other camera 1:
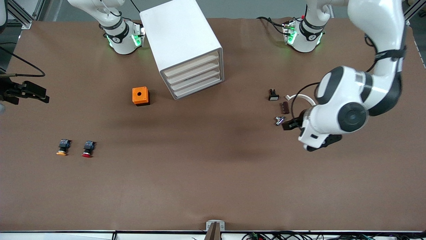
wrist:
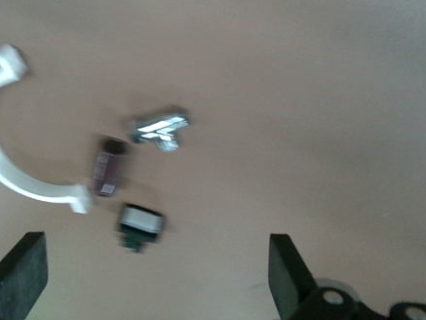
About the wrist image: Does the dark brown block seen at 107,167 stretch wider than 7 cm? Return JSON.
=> {"value": false}
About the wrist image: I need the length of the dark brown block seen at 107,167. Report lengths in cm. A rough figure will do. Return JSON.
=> {"value_cm": 6}
